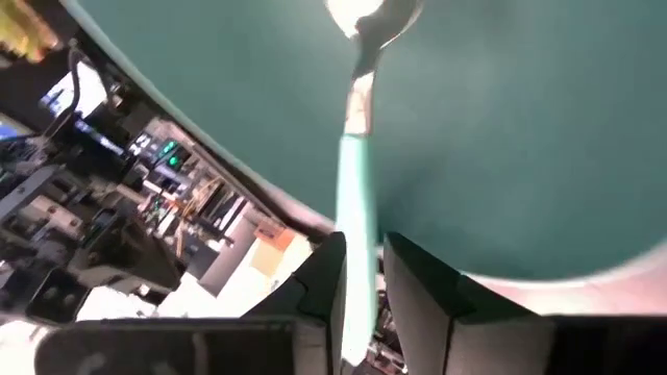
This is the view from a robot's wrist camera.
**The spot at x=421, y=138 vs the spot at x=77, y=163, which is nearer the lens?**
the spot at x=421, y=138

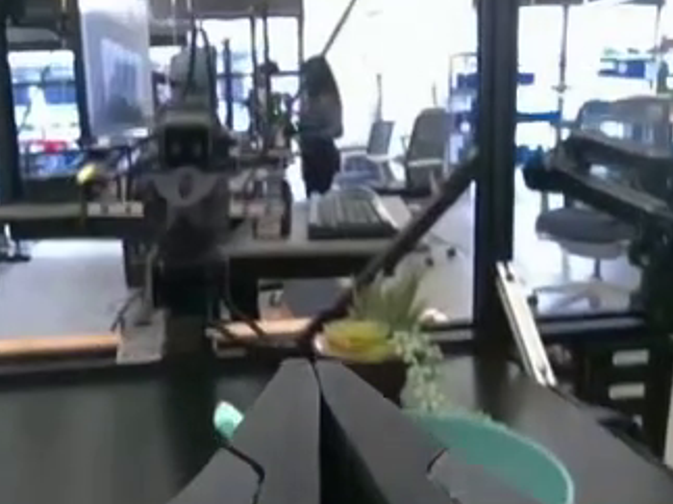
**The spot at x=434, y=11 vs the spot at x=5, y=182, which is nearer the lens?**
the spot at x=5, y=182

